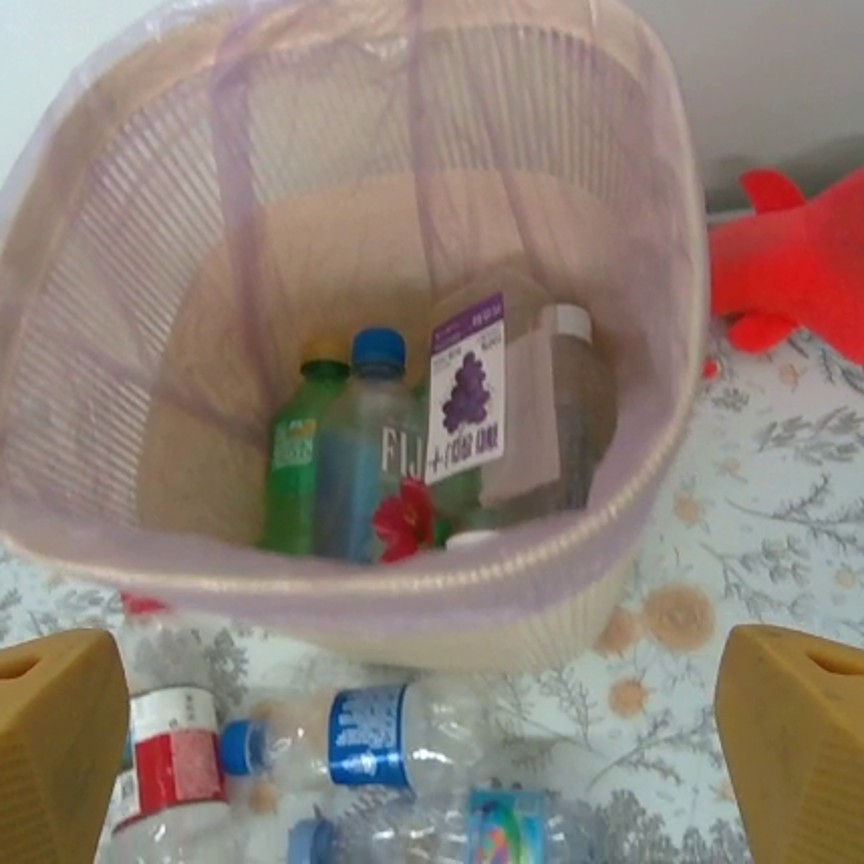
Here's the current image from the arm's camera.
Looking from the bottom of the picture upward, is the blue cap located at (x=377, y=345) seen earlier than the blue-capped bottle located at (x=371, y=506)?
No.
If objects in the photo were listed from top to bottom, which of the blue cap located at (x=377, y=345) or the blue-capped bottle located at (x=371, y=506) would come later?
The blue-capped bottle.
